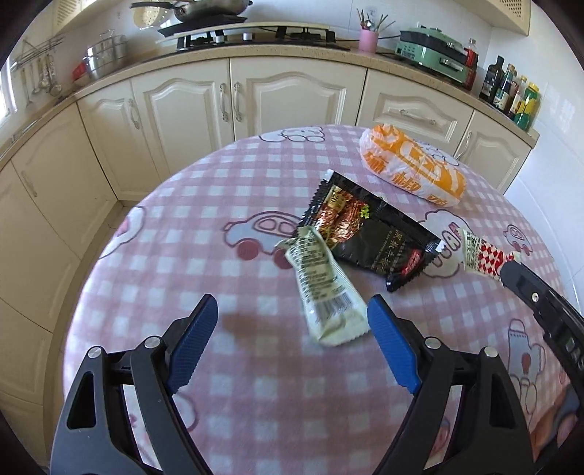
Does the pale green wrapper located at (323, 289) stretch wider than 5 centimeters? no
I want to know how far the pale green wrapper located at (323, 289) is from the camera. 13.0 centimeters
